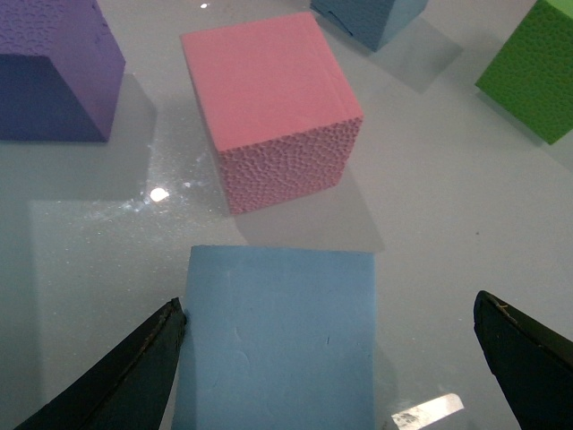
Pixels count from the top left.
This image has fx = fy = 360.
camera to pixel x=546, y=48 distance pls
Answer: 18.6 cm
With pixel x=218, y=304 as zero, what's the depth of pixel x=156, y=303?
Answer: 6.5 cm
I want to know how far pixel x=158, y=225 is from the camera.
Answer: 18.5 cm
